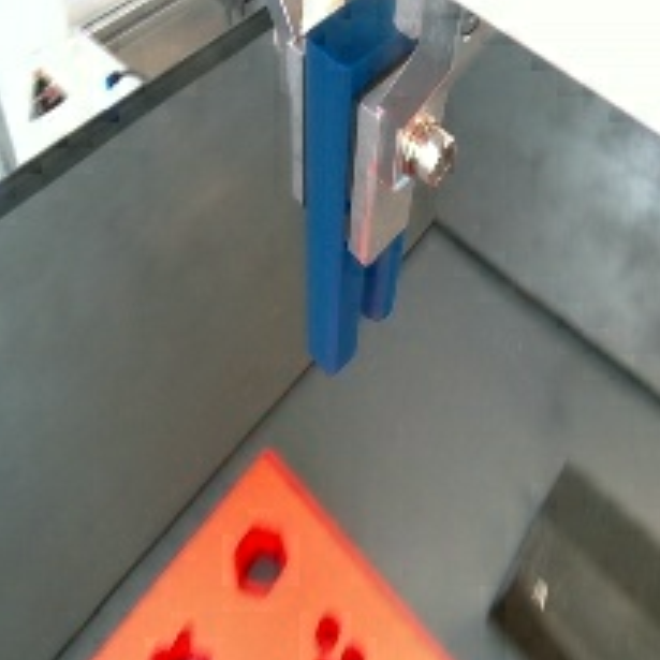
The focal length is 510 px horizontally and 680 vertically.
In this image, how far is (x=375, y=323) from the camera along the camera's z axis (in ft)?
1.628

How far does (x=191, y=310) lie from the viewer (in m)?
0.397

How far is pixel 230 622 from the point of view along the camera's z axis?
0.323 m

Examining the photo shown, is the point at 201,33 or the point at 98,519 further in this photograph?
the point at 201,33

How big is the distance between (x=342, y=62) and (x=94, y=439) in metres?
0.320

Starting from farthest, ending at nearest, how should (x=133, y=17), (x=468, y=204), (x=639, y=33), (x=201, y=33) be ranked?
1. (x=201, y=33)
2. (x=133, y=17)
3. (x=468, y=204)
4. (x=639, y=33)

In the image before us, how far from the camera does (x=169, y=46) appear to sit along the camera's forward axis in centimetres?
81.1

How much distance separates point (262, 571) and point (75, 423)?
6.13 inches

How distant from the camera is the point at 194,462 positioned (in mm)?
404

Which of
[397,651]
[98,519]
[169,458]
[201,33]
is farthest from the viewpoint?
[201,33]

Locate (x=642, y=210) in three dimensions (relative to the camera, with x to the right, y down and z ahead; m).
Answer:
(0.283, -0.081, 0.459)

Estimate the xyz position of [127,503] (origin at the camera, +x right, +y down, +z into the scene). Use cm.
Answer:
(-15.2, 9.8, 37.5)

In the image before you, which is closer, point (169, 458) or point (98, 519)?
point (98, 519)

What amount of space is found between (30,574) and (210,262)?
209mm

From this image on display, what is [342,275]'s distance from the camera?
151 mm

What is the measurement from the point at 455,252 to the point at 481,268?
1.17 inches

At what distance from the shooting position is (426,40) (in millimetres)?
100

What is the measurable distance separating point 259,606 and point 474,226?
35.6cm

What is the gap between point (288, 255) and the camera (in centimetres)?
44.6

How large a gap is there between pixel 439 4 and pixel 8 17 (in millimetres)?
459

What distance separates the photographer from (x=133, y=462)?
376mm

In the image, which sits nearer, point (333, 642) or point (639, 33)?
point (639, 33)

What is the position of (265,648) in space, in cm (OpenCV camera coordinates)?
(-4.0, 14.9, 31.7)
